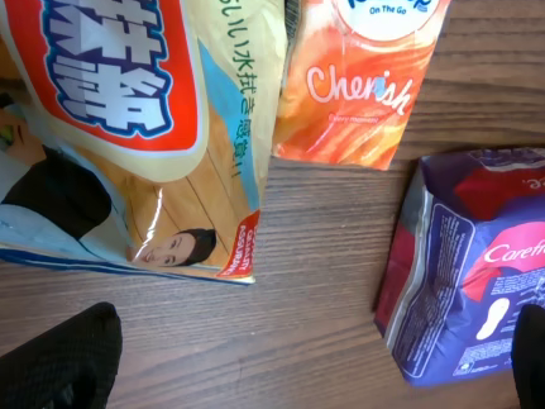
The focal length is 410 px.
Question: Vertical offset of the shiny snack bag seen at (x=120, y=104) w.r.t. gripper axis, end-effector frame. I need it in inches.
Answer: Jog 1.9 inches up.

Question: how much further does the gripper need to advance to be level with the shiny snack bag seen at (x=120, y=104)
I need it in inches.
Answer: Roughly 0.8 inches ahead of the tips.

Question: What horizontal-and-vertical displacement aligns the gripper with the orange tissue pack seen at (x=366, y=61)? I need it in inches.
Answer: It needs 0.8 inches right and 1.9 inches up.

